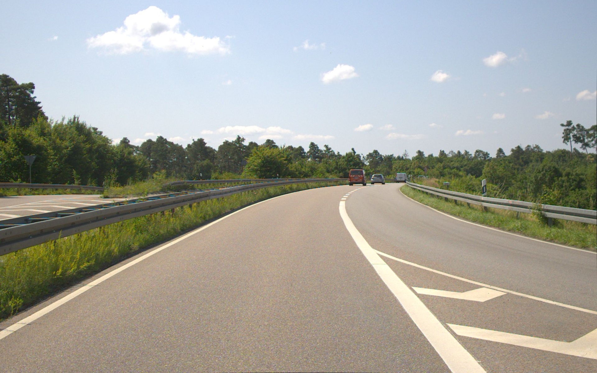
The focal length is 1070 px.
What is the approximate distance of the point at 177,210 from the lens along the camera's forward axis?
2851 cm

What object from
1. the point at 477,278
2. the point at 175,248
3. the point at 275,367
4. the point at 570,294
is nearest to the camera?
the point at 275,367

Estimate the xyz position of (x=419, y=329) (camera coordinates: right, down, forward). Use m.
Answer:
(1.16, 1.38, 10.06)

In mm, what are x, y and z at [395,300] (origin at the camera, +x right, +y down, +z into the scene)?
(1156, 1357, 12397)

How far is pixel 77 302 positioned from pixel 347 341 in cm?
394

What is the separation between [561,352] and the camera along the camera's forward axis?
29.2 feet

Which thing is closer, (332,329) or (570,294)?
(332,329)

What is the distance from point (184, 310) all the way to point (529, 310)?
3760mm

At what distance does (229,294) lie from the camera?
12.9 meters

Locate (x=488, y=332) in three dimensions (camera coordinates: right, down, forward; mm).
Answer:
(1799, 1395, 10014)

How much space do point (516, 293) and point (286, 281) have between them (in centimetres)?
308

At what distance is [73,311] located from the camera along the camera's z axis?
36.9 ft

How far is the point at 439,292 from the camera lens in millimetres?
13198

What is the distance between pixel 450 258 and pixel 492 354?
995 centimetres

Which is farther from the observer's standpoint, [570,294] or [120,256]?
[120,256]

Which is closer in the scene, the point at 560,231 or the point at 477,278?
the point at 477,278

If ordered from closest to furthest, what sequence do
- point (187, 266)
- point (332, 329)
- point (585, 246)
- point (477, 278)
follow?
point (332, 329), point (477, 278), point (187, 266), point (585, 246)

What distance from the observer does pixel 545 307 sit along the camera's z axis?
11.9m

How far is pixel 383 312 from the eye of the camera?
11.2 meters

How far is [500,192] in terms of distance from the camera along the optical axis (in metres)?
35.3

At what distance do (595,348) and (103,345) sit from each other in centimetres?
420

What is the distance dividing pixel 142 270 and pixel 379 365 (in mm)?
7953

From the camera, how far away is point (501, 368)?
26.5 ft
